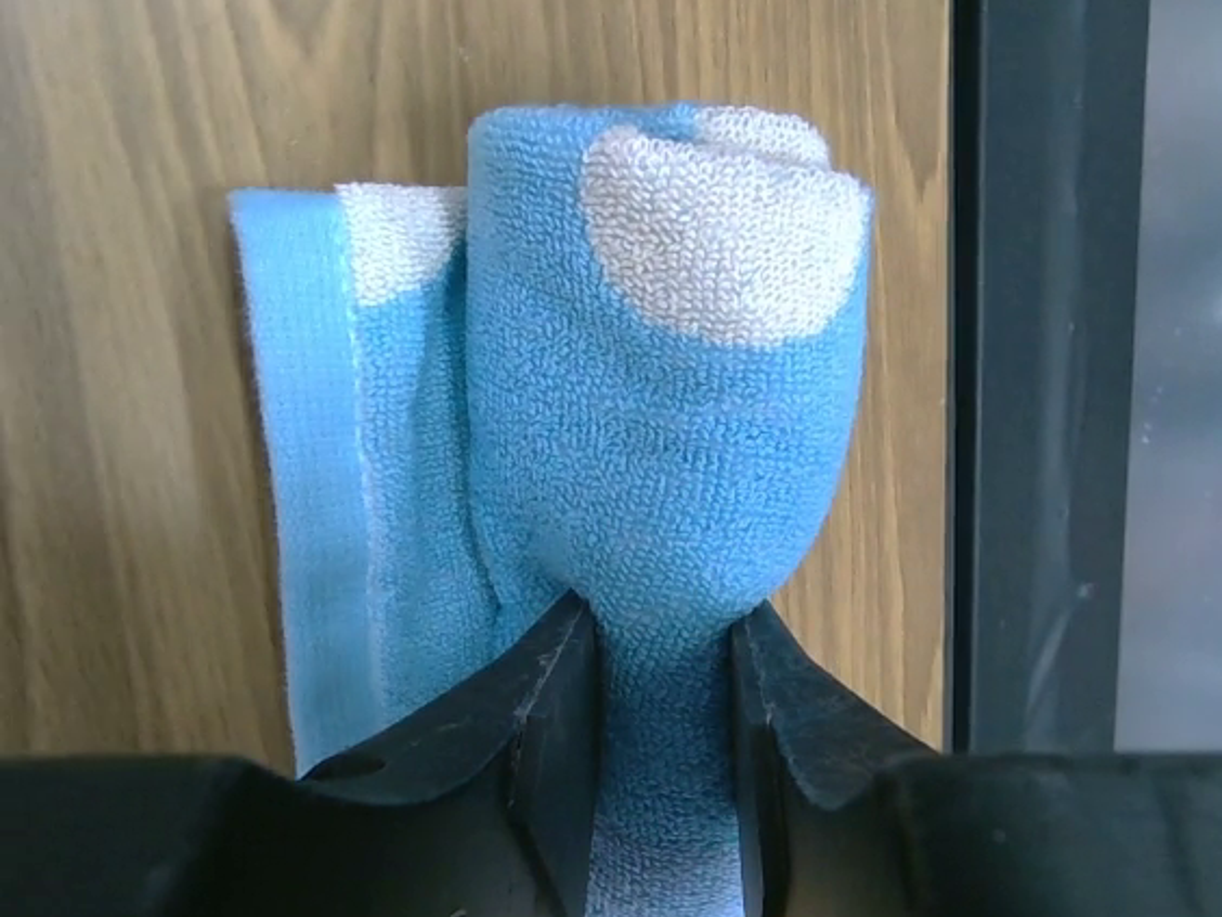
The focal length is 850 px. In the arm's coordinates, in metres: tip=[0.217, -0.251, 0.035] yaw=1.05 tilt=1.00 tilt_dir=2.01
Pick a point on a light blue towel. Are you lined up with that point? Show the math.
Light blue towel: pixel (590, 395)
Going straight down, the gripper lands at: (572, 578)
Offset right in the image ≈ -0.027 m, ignoring height (the point only appears right of the landing spot because of the viewpoint)
Offset up in the image ≈ 0.037 m
Image right, in the arm's axes = (cos(yaw), sin(yaw)) = (cos(1.05), sin(1.05)) = (0.498, 0.867)
Image up, in the arm's axes = (-sin(yaw), cos(yaw)) = (-0.867, 0.498)
Move = offset right × image right + offset up × image up = -0.027 × (0.498, 0.867) + 0.037 × (-0.867, 0.498) = (-0.046, -0.005) m
Target = tip + move = (0.217, -0.251) + (-0.046, -0.005) = (0.171, -0.256) m
Distance to move = √((-0.046)² + (-0.005)²) = 0.046 m
Lined up (within 0.02 m)? 0.046 ≥ 0.02, so no
